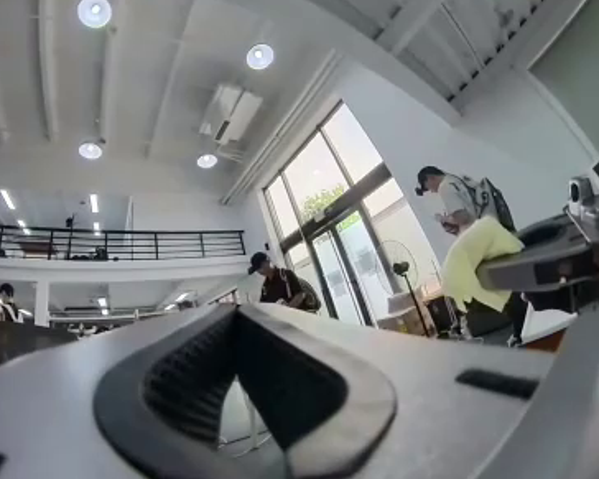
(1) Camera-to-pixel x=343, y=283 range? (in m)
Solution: About 5.03 m.
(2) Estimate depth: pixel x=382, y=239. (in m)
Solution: About 4.35 m.
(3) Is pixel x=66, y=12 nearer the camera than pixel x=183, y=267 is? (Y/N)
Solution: Y.
